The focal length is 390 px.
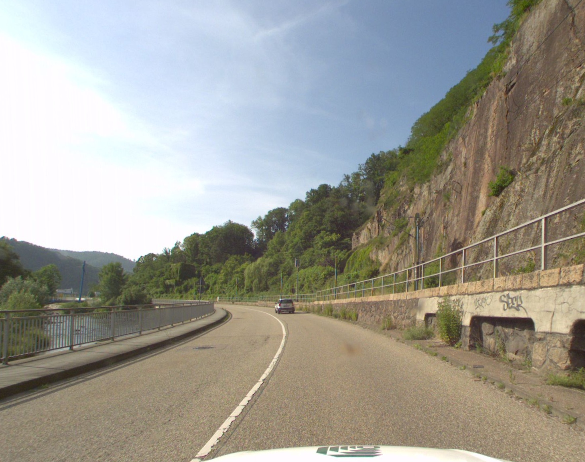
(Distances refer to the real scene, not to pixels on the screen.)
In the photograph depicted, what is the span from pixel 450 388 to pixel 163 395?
16.0ft

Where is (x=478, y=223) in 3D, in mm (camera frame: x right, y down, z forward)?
(14907, -623, 29858)

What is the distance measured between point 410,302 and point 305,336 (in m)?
4.66

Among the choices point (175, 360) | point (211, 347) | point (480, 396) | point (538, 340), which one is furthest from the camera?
point (211, 347)

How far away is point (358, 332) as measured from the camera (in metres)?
17.1

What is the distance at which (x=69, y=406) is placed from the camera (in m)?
6.32

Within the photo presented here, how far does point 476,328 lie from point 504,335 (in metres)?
1.09

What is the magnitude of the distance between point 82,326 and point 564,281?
12.7 m

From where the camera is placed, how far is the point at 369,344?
12.5 metres

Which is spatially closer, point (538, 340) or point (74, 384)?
point (538, 340)

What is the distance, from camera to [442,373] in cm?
708

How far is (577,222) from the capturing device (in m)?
17.4

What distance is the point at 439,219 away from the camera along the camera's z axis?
37.8 meters

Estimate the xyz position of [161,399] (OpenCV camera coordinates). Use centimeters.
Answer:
(-214, 275, 641)

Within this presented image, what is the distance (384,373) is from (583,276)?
3.84 metres

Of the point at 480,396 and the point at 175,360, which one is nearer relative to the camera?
the point at 480,396

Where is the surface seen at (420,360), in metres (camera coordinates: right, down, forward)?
(3.10, 3.05, 8.70)

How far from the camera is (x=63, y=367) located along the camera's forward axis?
924 cm

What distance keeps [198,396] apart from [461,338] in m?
7.04

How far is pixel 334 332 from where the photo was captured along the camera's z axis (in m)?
17.6

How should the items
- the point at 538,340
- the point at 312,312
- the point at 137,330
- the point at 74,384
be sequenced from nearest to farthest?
1. the point at 538,340
2. the point at 74,384
3. the point at 137,330
4. the point at 312,312

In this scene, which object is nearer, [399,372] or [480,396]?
[480,396]

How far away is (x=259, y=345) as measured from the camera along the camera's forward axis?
1352 centimetres
